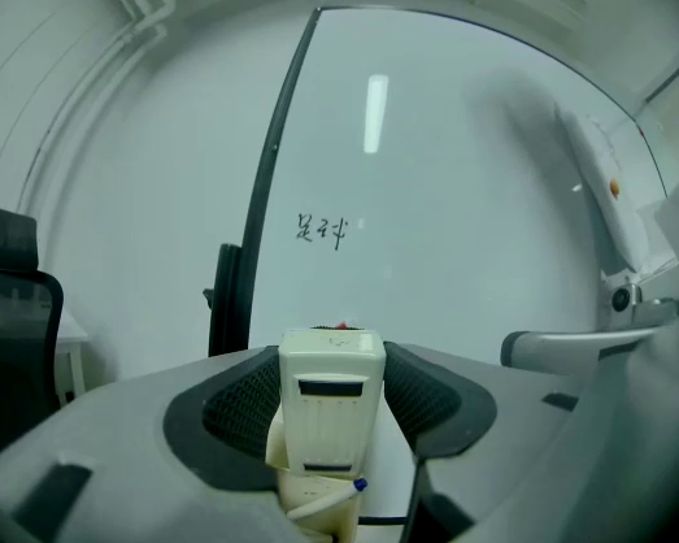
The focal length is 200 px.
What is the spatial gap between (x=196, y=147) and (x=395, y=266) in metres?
0.870

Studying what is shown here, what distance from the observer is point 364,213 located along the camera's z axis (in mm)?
175

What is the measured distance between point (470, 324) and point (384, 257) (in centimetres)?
10.2

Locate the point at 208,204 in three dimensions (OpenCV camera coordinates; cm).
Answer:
(-42.7, -21.2, 53.4)

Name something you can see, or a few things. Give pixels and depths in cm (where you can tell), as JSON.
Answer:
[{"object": "eraser", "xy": [330, 400]}, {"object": "whiteboard", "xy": [452, 217], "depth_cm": 17.0}, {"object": "handwriting", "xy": [322, 229], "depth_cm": 17.5}]

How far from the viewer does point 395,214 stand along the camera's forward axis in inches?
6.82

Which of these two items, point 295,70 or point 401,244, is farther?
point 295,70

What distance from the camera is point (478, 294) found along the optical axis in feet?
0.540

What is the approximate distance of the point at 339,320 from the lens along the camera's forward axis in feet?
0.555

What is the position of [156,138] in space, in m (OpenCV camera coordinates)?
(-0.919, -0.649, 0.609)

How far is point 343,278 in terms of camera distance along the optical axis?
0.563 ft

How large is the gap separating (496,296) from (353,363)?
16.7 cm

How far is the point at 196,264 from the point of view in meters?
0.515

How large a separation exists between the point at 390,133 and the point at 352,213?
0.105m

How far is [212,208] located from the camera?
0.531 meters

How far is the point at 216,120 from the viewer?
568 millimetres
